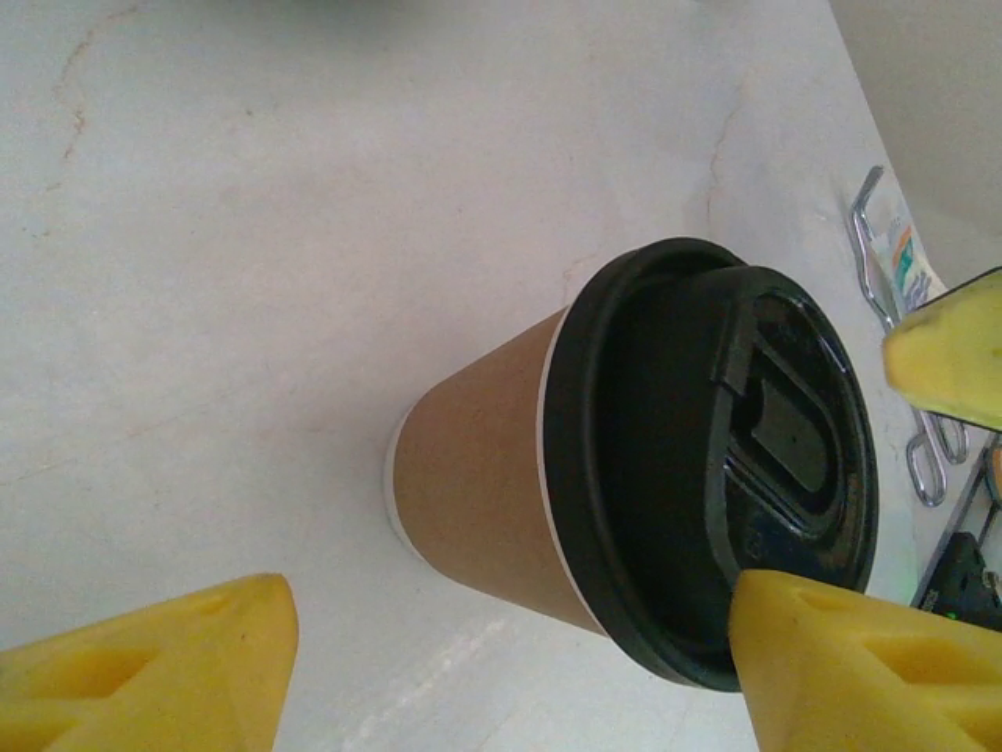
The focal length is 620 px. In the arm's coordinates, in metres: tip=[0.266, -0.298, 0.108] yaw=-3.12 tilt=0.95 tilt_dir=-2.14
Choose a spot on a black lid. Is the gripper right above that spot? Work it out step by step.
Black lid: pixel (708, 445)
Going straight down, the gripper lands at: (303, 587)
Offset right in the picture ~ 0.022 m
Offset up in the picture ~ 0.024 m
Picture right, in the arm's axes = (cos(yaw), sin(yaw)) = (cos(-3.12), sin(-3.12)) = (-1.000, -0.022)
Picture up, in the arm's axes = (-sin(yaw), cos(yaw)) = (0.022, -1.000)
Move = offset right * picture right + offset up * picture up = 0.022 * (-1.000, -0.022) + 0.024 * (0.022, -1.000) = (-0.021, -0.024) m
New position = tip + move = (0.266, -0.298) + (-0.021, -0.024) = (0.245, -0.322) m
Distance to move = sqrt((-0.021)**2 + (-0.024)**2) = 0.032 m
Lined up (within 0.02 m)? 0.032 >= 0.02, so no
